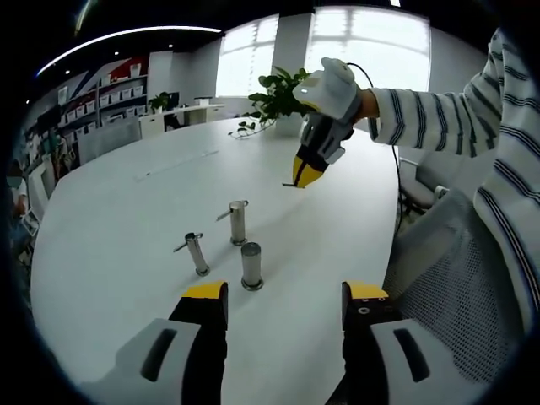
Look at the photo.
distance from camera to the surface at (x=359, y=210) - 35.8 cm
distance from camera to the surface at (x=267, y=59) - 241.3 cm
distance from camera to the surface at (x=140, y=245) - 20.9 cm
distance from camera to the surface at (x=352, y=180) - 48.7 cm
distance from camera to the surface at (x=132, y=252) - 19.4 cm
distance from camera to the surface at (x=237, y=186) - 38.1 cm
